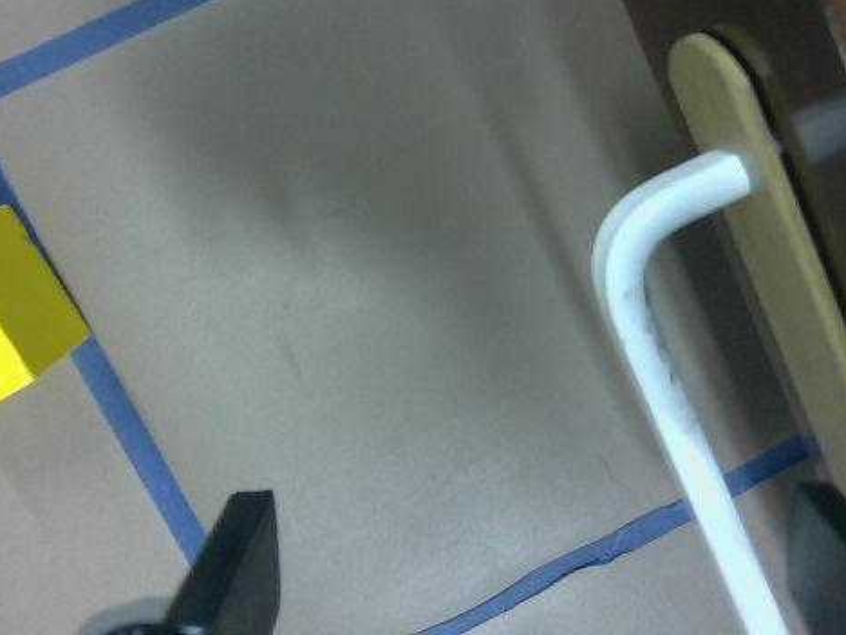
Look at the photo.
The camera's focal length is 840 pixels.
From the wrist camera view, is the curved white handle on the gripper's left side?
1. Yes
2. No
2.

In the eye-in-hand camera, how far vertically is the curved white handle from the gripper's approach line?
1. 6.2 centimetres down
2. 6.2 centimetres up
2.

